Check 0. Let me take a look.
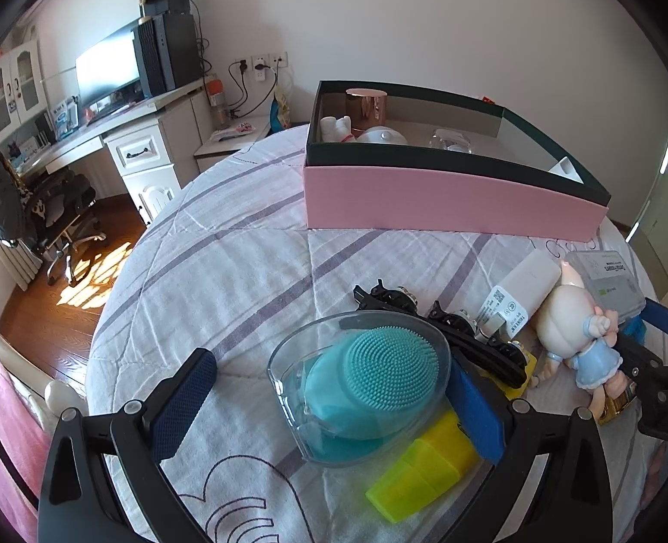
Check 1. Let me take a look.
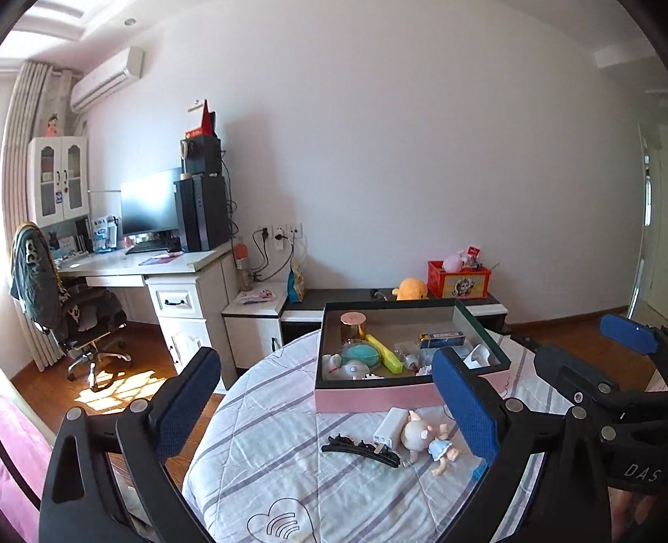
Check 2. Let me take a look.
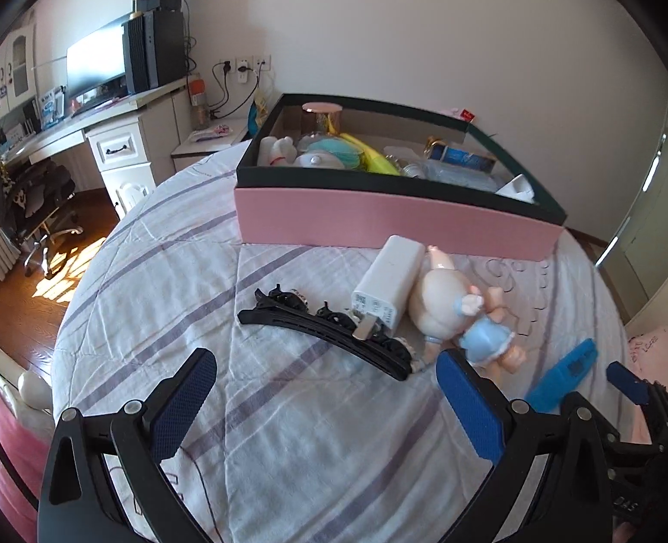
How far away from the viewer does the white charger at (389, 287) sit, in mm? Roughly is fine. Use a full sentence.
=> From the lens, the white charger at (389, 287) is about 124 millimetres away.
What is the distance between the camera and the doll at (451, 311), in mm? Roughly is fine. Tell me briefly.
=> The camera depth at the doll at (451, 311) is 121 millimetres.
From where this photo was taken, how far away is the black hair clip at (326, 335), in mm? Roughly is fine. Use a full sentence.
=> From the viewpoint of this photo, the black hair clip at (326, 335) is 130 millimetres away.
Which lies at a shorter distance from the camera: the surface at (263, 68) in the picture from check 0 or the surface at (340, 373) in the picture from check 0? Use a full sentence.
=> When the surface at (263, 68) in the picture from check 0 and the surface at (340, 373) in the picture from check 0 are compared by distance to the camera, the closer is the surface at (340, 373) in the picture from check 0.
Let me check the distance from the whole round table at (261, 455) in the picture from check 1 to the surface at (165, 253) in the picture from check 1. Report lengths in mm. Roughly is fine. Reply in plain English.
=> Straight-line distance, the whole round table at (261, 455) in the picture from check 1 to the surface at (165, 253) in the picture from check 1: 1335 millimetres.
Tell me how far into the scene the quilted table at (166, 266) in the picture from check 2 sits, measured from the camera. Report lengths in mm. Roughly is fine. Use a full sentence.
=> The quilted table at (166, 266) in the picture from check 2 lies at roughly 158 millimetres from the camera.
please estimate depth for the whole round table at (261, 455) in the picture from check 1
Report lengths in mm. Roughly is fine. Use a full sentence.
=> The z-distance from the camera to the whole round table at (261, 455) in the picture from check 1 is 251 millimetres.
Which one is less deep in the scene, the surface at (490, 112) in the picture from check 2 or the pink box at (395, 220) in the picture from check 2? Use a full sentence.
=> When the surface at (490, 112) in the picture from check 2 and the pink box at (395, 220) in the picture from check 2 are compared by distance to the camera, the closer is the pink box at (395, 220) in the picture from check 2.
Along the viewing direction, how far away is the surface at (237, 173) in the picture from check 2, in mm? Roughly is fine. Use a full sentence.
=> The surface at (237, 173) in the picture from check 2 is at a depth of 148 millimetres.
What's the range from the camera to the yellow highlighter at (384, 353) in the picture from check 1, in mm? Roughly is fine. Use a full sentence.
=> The photo places the yellow highlighter at (384, 353) in the picture from check 1 at a depth of 416 millimetres.
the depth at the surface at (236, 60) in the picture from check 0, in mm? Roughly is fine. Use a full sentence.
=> The distance from the camera to the surface at (236, 60) in the picture from check 0 is 925 millimetres.
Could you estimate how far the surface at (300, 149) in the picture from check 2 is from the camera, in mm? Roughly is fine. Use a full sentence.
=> The camera depth at the surface at (300, 149) in the picture from check 2 is 225 millimetres.
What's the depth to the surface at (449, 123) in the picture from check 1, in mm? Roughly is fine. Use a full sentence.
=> The photo places the surface at (449, 123) in the picture from check 1 at a depth of 1300 millimetres.
